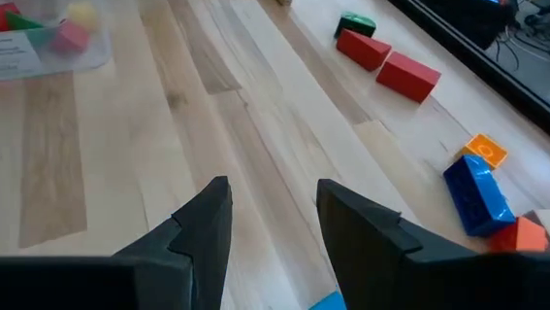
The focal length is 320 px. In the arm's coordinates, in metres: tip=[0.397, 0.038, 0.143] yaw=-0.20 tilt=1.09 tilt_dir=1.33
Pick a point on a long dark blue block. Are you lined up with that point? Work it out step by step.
Long dark blue block: pixel (485, 212)
Where the gripper would land if lowered straight down: (243, 303)
Gap right in the picture: about 0.196 m
Gap up in the picture: about 0.066 m
Picture right, in the arm's axes = (cos(yaw), sin(yaw)) = (cos(-0.20), sin(-0.20)) = (0.980, -0.199)
Picture up, in the arm's axes = (-sin(yaw), cos(yaw)) = (0.199, 0.980)
Move = gap right * picture right + gap up * picture up = 0.196 * (0.980, -0.199) + 0.066 * (0.199, 0.980) = (0.205, 0.026) m
Target = tip + move = (0.397, 0.038) + (0.205, 0.026) = (0.602, 0.064) m
Length of the move = sqrt(0.205^2 + 0.026^2) = 0.207 m
Lined up (within 0.02 m)? 0.207 >= 0.02, so no
